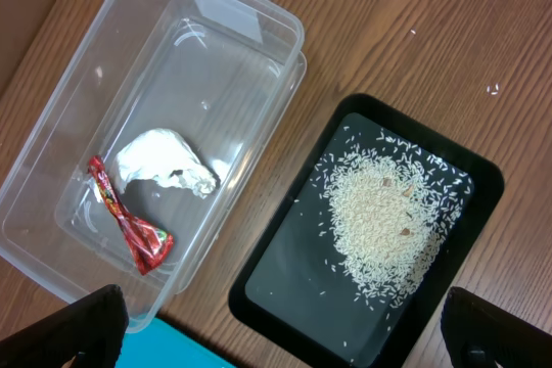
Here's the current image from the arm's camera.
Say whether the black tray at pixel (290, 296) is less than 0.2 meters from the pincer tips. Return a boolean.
False

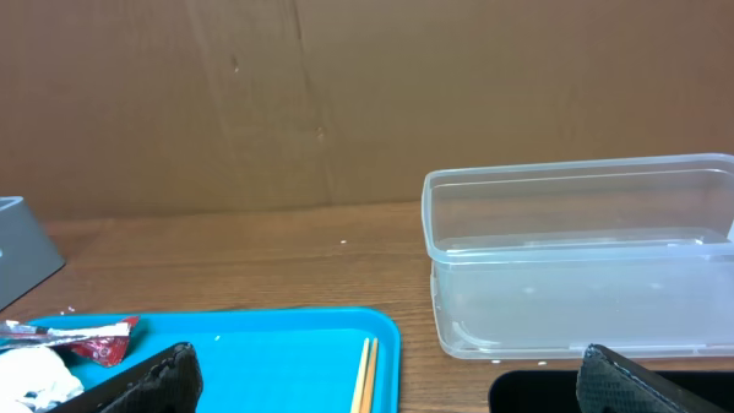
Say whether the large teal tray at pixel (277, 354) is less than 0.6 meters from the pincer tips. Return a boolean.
True

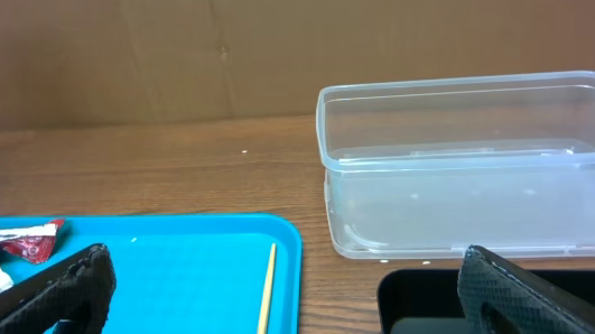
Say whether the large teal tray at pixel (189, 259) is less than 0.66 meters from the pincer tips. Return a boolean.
True

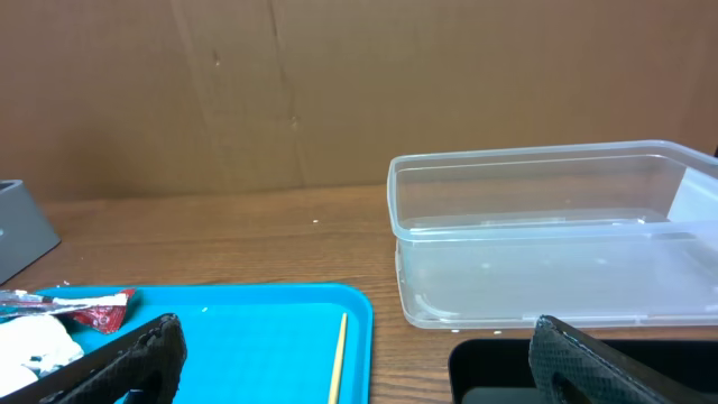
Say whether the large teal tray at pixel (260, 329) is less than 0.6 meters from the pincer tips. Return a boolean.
True

